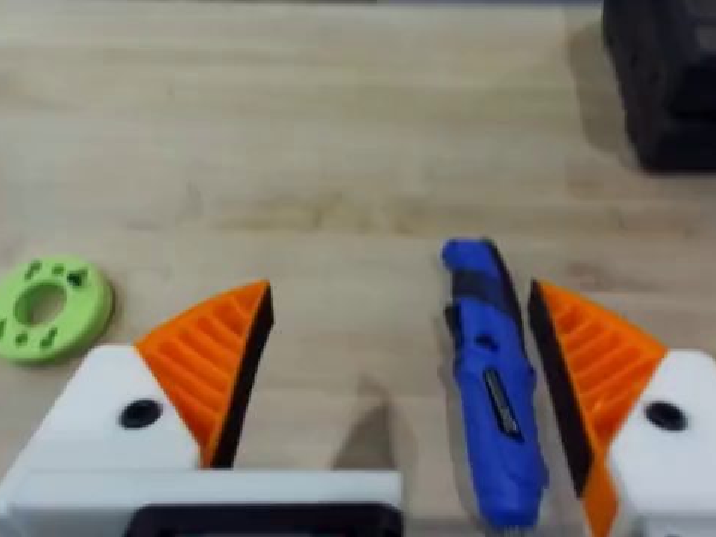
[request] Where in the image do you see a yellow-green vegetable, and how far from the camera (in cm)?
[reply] not in the image
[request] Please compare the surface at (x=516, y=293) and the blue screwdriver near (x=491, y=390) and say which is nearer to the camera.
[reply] blue screwdriver near (x=491, y=390)
